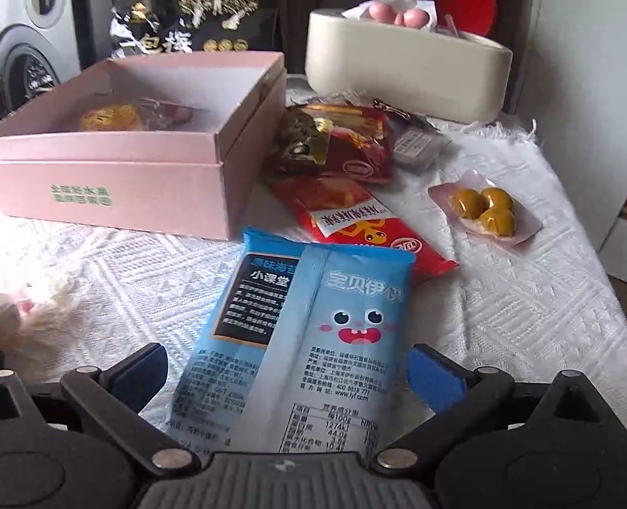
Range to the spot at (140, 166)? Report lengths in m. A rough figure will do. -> About 0.19 meters.
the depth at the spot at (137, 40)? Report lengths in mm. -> About 408 millimeters.
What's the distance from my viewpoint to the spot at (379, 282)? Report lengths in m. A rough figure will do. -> About 0.18 meters.
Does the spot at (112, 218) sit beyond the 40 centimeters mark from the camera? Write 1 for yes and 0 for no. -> 0
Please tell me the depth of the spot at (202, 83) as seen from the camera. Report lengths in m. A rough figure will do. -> About 0.34 meters.
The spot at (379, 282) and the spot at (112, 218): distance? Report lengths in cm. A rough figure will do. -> About 17 centimeters.
